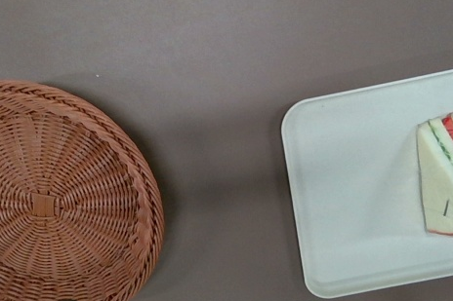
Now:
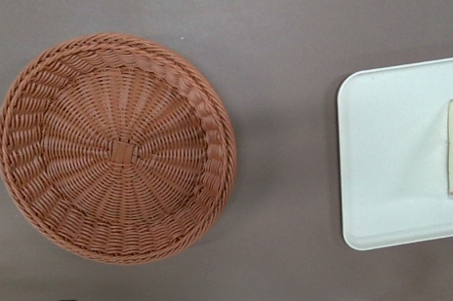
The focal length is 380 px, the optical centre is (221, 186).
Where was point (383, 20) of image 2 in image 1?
[327, 40]
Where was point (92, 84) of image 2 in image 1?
[2, 133]
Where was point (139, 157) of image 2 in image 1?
[62, 209]
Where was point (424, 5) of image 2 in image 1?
[375, 18]
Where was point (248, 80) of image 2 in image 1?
[177, 117]
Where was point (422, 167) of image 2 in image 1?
[391, 202]
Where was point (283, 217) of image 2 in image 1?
[235, 265]
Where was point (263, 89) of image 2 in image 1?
[195, 125]
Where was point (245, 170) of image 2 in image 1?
[186, 216]
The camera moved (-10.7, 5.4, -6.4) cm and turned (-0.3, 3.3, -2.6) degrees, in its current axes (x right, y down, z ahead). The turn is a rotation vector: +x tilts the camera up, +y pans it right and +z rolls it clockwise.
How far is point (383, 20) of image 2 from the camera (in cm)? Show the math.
Match in image 1: (327, 40)
Lens distortion: small
With the camera's turn undone = (327, 40) rotated by (0.3, -3.3, 2.6) degrees = (310, 44)
Shift in x = 310 - 383 = -73 px
Pixels from centre = 310 - 221 = 89 px
Depth = (focal length * move right - pixels from centre * move ahead) / shift = (380 * (-10.7) - 89 * (-6.4)) / (-73) = (-4066 - (-569.6)) / (-73) = -3496.4 / (-73) = 47.9 cm
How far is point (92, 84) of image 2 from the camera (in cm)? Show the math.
Match in image 1: (2, 133)
Lens distortion: small
With the camera's turn undone = (2, 133) rotated by (0.3, -3.3, 2.6) degrees = (-26, 118)
Shift in x = -26 - 92 = -118 px
Pixels from centre = -26 - 221 = -247 px
Depth = (focal length * move right - pixels from centre * move ahead) / shift = (380 * (-10.7) - (-247) * (-6.4)) / (-118) = (-4066 - 1580.8) / (-118) = -5646.8 / (-118) = 47.9 cm
